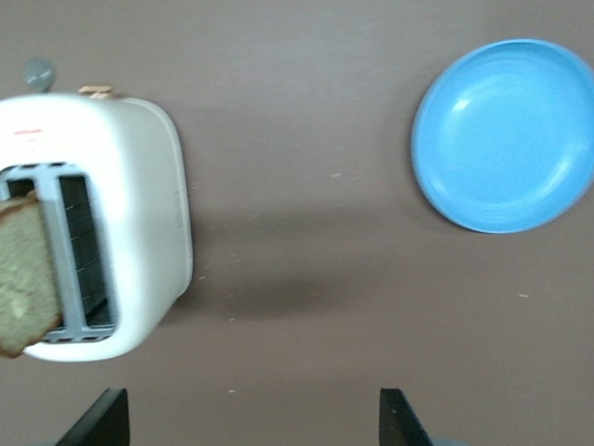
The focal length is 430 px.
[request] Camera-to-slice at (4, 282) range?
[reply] roughly 11.4 in
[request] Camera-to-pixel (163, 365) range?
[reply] roughly 20.9 in
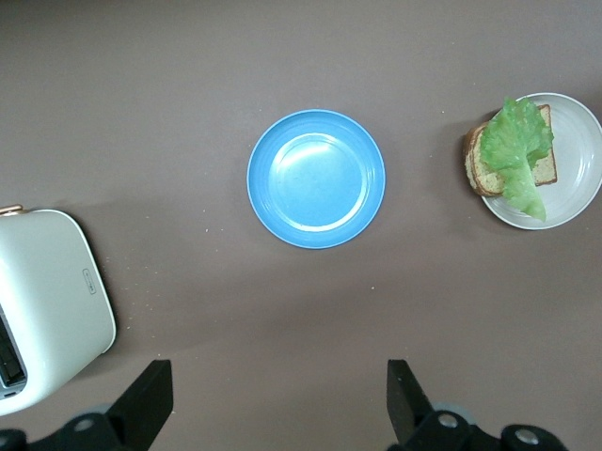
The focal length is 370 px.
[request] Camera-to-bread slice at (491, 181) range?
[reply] roughly 19.9 in
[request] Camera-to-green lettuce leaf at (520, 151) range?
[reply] roughly 18.9 in
